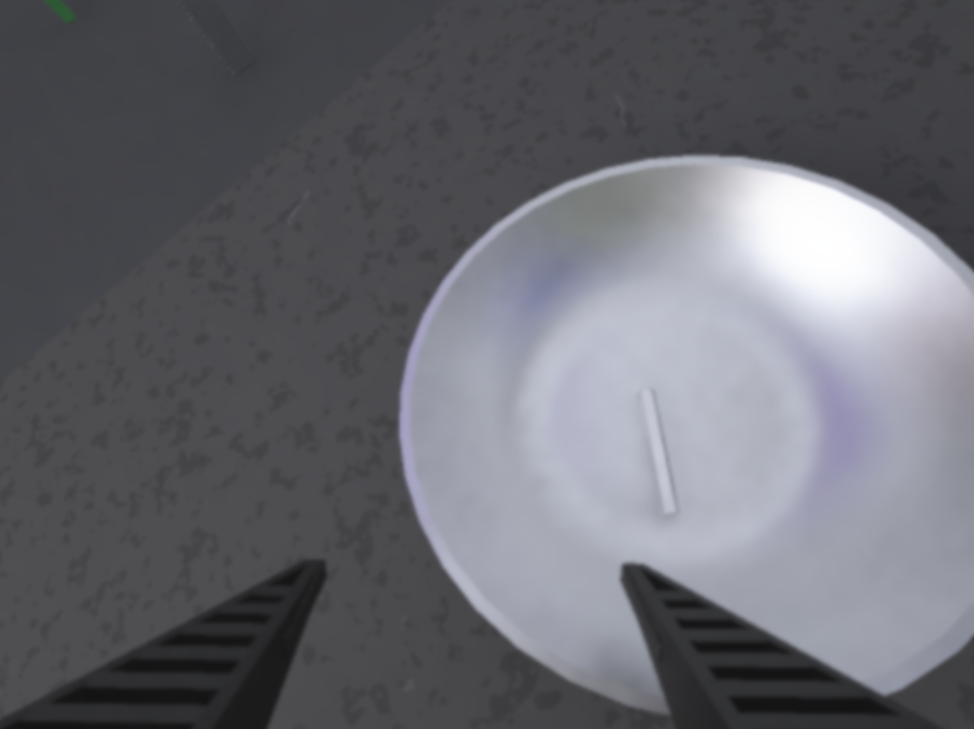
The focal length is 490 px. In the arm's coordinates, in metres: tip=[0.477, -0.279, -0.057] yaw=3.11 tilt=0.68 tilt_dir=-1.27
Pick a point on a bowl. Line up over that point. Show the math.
Bowl: pixel (765, 413)
Where the gripper would land if lowered vertically: (482, 570)
Error right in the image ≈ 0.077 m
Error up in the image ≈ 0.042 m
Image right, in the arm's axes = (cos(yaw), sin(yaw)) = (cos(3.11), sin(3.11)) = (-1.000, 0.032)
Image up, in the arm's axes = (-sin(yaw), cos(yaw)) = (-0.032, -1.000)
Move = error right × image right + error up × image up = 0.077 × (-1.000, 0.032) + 0.042 × (-0.032, -1.000) = (-0.078, -0.040) m
Target = tip + move = (0.477, -0.279) + (-0.078, -0.040) = (0.399, -0.319) m
Length of the move = √((-0.078)² + (-0.040)²) = 0.088 m
Already lined up (within 0.02 m)? 0.088 ≥ 0.02, so no
